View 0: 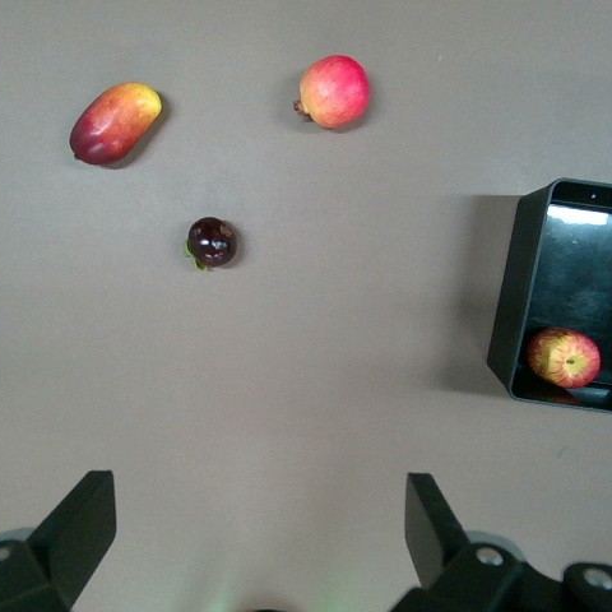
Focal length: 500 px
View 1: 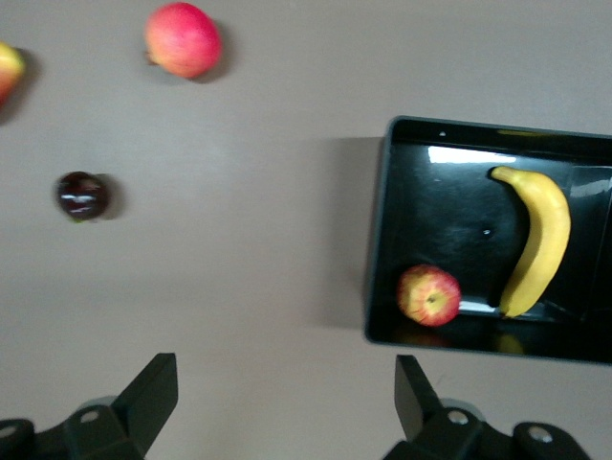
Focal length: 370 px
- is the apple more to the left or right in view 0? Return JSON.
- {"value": "right"}
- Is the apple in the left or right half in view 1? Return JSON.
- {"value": "right"}
